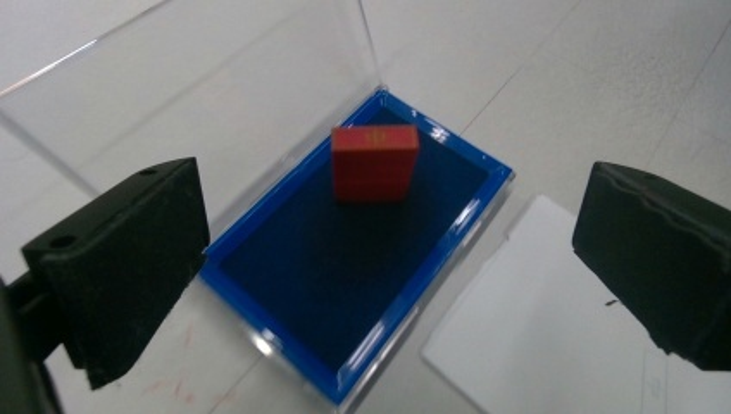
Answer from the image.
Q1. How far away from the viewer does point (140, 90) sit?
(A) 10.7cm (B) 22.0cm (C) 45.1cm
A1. B

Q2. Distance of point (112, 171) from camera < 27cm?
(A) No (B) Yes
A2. B

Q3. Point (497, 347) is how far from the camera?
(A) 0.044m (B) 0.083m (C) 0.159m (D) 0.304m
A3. C

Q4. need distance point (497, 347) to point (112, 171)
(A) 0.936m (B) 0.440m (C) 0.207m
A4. C

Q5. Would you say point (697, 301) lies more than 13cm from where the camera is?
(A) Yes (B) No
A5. B

